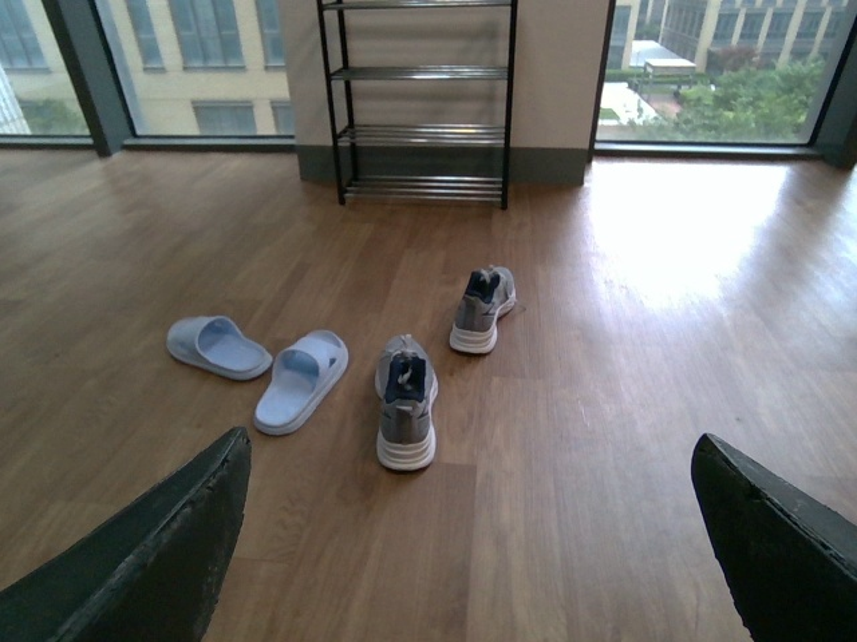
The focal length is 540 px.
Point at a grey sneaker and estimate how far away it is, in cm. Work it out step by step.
Pixel: (489, 294)
Edge pixels: (460, 301), (499, 316)
Size in pixels = sqrt((499 - 460)^2 + (316 - 301)^2) = 42 px
Real size: about 7.8 cm
Distance from the camera = focal length * real size / size in pixels = 540 * 7.8 / 42 = 100.3 cm
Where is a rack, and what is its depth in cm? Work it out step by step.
Pixel: (496, 186)
Edge pixels: (328, 104), (510, 104)
Size in pixels = 510 - 328 = 182 px
Real size: about 57.1 cm
Distance from the camera = focal length * real size / size in pixels = 540 * 57.1 / 182 = 169.4 cm
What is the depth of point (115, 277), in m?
1.270
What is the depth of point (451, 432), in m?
0.817
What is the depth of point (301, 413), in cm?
83.5
